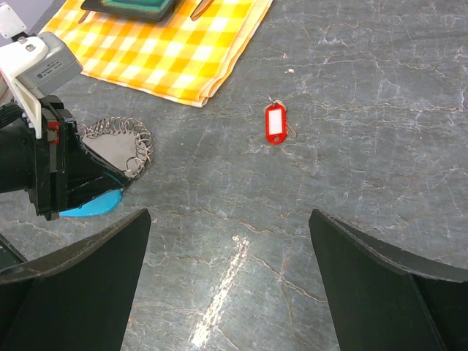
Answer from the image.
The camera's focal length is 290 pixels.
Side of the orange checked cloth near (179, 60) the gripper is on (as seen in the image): right
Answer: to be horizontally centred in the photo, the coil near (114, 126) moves right.
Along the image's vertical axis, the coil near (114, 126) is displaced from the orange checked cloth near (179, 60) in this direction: down.
